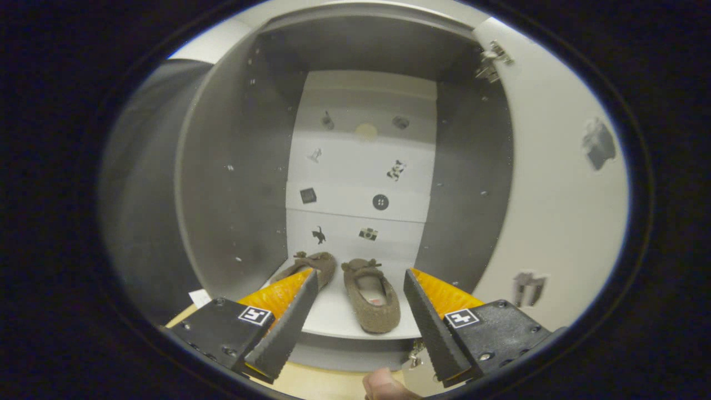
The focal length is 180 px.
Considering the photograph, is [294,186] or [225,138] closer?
[225,138]

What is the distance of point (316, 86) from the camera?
37.6 cm

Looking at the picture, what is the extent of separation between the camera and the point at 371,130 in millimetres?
399

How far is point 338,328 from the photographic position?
0.24 meters

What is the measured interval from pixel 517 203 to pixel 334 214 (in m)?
0.37

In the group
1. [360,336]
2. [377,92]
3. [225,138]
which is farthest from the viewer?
[377,92]

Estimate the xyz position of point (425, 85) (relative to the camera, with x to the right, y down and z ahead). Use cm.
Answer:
(17.7, -38.2, 36.8)

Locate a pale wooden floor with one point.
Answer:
[311, 383]

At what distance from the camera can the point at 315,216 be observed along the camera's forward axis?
430 millimetres

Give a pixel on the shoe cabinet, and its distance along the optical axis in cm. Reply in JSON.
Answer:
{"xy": [233, 183], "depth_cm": 22.0}

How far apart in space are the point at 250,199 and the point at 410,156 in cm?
35.7

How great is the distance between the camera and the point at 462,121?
255 millimetres

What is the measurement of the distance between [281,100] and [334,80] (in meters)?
0.18

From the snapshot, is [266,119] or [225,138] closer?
[225,138]

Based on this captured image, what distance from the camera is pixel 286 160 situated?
0.40m

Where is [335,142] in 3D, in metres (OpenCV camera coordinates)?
(-0.061, -0.176, 0.404)

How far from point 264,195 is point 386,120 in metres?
0.34

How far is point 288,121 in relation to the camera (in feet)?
1.17

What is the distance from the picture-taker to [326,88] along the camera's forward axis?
1.241 feet

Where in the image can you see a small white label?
(199,298)
